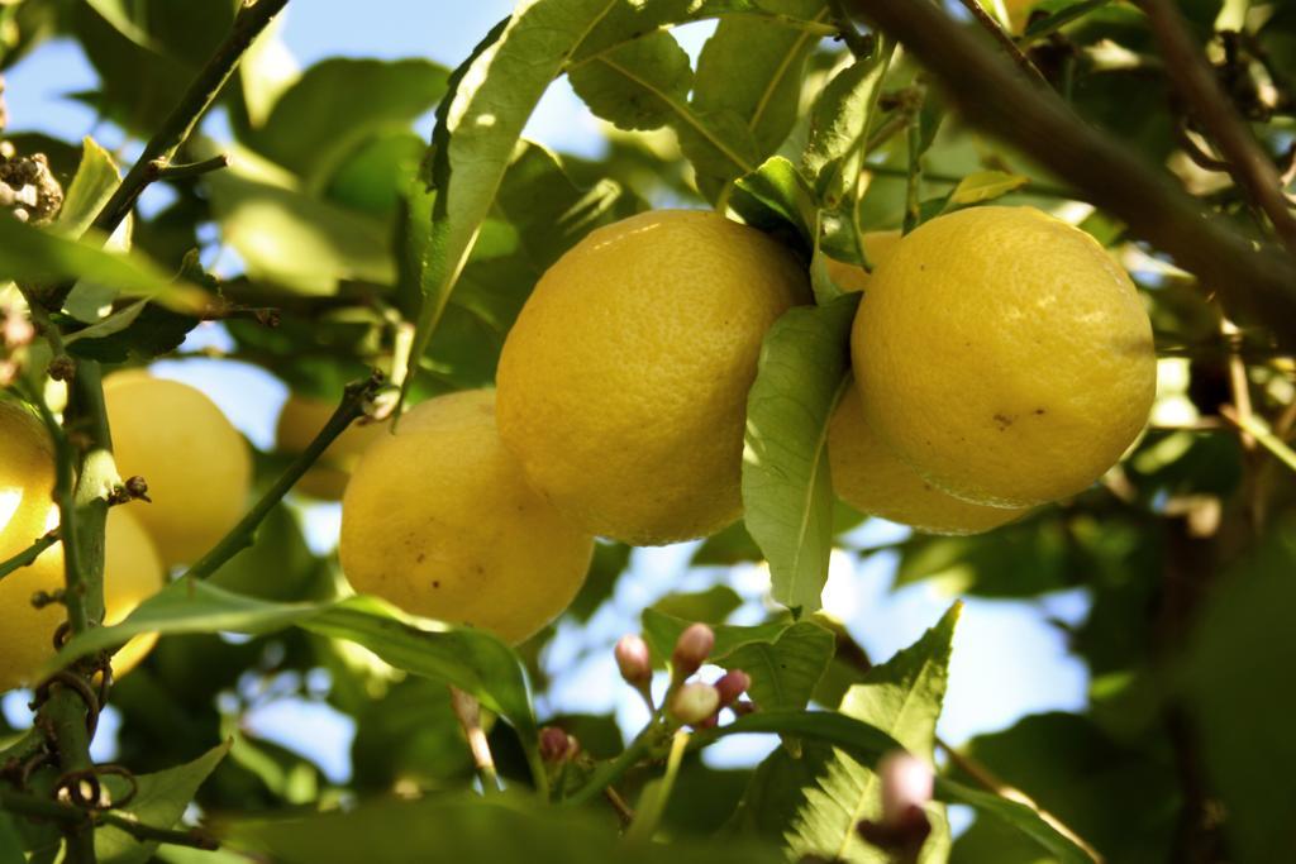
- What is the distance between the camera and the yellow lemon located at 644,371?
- 528 millimetres
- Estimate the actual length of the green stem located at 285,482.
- 65 millimetres
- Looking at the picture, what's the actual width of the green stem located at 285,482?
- 4 millimetres
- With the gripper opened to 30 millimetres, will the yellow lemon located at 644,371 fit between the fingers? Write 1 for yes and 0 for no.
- 0
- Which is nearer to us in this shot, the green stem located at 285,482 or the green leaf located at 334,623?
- the green leaf
